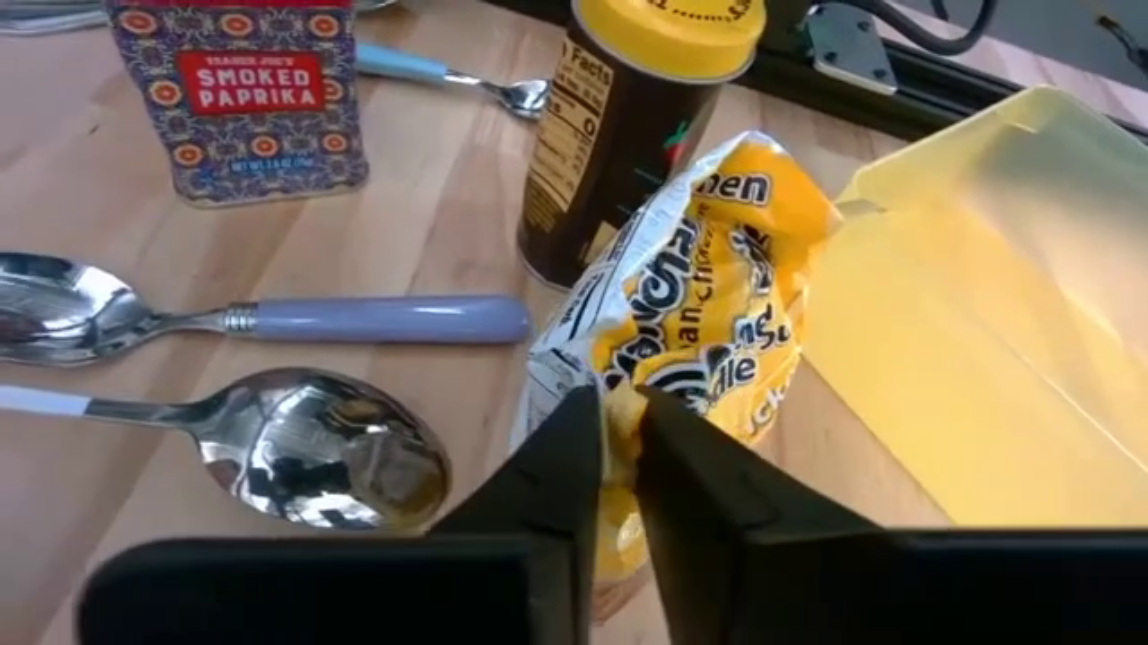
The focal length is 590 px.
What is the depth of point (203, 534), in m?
0.148
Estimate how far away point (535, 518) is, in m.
0.061
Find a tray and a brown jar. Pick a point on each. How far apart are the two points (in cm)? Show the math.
Tray: at (1005, 307), depth: about 27.9 cm
Brown jar: at (626, 124), depth: about 15.9 cm
Gap in the image plane: about 19.9 cm
Depth gap = 27.9 - 15.9 = 12.0 cm
Straight-line distance = sqrt(gap in the image plane^2 + depth gap^2) = sqrt(19.9^2 + 12.0^2) = 23.2 cm
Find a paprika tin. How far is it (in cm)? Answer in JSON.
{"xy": [241, 94], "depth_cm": 17.5}
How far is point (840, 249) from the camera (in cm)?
21.0
